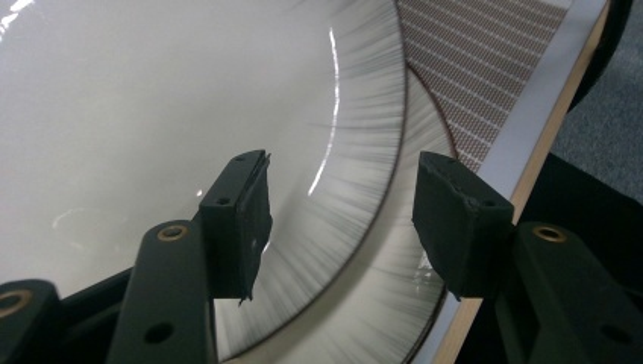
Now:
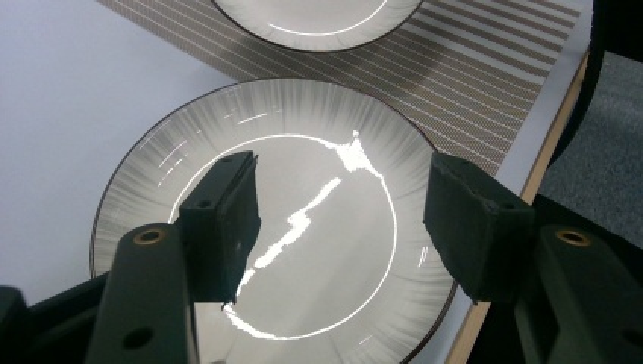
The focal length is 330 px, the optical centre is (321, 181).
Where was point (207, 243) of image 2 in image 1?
on the gripper
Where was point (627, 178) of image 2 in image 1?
[622, 132]
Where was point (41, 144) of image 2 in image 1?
out of view
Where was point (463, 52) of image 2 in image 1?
out of view
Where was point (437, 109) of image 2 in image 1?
[429, 40]
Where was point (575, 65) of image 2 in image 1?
out of view
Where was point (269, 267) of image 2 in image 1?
hidden
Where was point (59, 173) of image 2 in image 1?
out of view
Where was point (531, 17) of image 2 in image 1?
out of view
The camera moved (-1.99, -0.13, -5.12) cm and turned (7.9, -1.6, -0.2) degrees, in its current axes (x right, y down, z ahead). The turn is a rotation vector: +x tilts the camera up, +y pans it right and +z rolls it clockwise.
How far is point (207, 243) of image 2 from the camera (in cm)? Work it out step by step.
Same point in image 1: it moves with the camera, so can't triangulate
Depth ~ 7.7 cm
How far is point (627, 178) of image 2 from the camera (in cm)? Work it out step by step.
Same point in image 1: (622, 132)
Lens distortion: small
Without the rotation = (622, 132) rotated by (-7.9, 1.6, 0.2) degrees = (636, 178)
Disparity in x = 636 - 627 = 9 px, too small to triangulate
Depth ~ 106.0 cm
